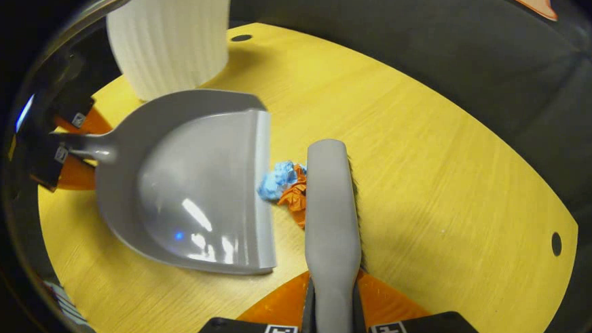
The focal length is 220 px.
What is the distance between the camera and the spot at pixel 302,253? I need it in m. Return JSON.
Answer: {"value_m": 0.175}
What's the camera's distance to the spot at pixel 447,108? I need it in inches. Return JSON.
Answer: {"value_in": 12.5}
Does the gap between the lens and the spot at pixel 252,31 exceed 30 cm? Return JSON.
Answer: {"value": true}
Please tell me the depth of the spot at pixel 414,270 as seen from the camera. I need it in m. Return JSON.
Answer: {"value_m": 0.162}
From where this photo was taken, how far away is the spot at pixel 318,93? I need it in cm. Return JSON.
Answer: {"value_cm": 31.9}
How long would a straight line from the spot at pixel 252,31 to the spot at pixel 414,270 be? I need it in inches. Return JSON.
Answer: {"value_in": 28.6}
